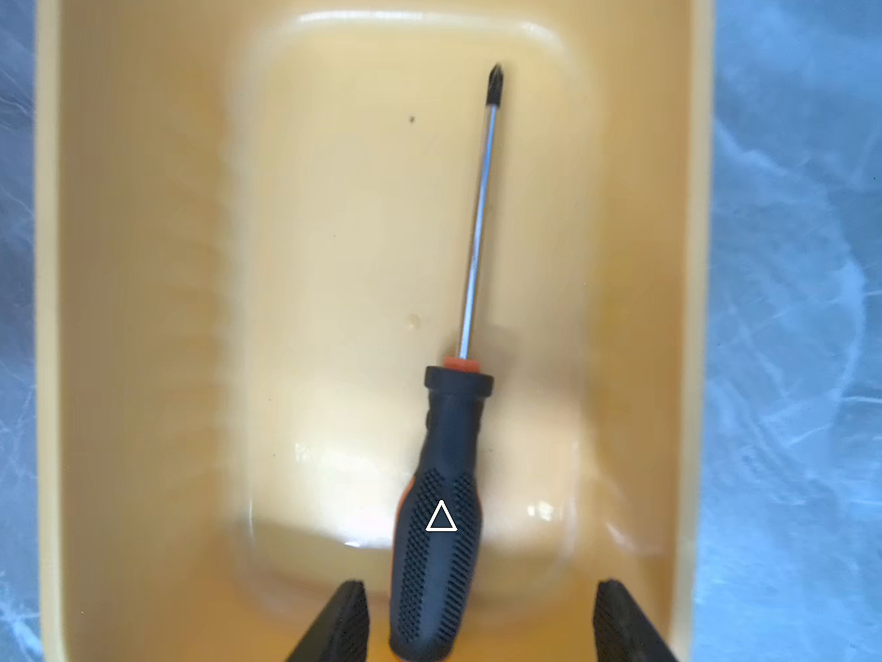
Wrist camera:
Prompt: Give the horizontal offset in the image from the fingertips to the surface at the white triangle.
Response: Left 0.016 metres.

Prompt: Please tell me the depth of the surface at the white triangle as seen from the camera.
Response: 0.154 metres.

